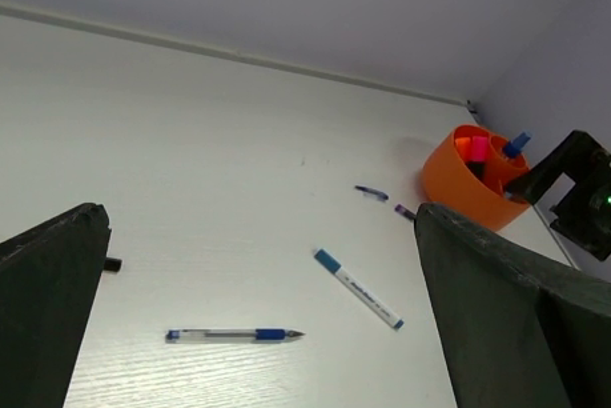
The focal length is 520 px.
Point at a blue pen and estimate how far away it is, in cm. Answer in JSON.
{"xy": [511, 148], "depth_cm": 70.6}
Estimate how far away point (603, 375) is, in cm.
6.4
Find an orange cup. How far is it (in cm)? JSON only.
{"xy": [450, 184], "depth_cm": 70.9}
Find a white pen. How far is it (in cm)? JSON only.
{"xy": [322, 255], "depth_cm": 59.0}
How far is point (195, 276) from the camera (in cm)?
50.3
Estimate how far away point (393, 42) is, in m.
0.89
